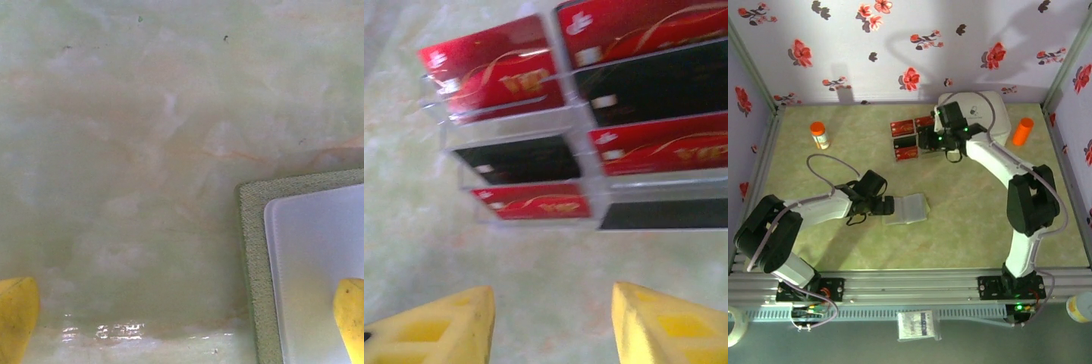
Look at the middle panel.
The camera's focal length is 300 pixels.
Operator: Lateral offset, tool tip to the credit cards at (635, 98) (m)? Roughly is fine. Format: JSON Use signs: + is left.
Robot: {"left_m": -0.05}
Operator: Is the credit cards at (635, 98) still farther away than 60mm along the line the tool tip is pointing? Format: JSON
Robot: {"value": true}
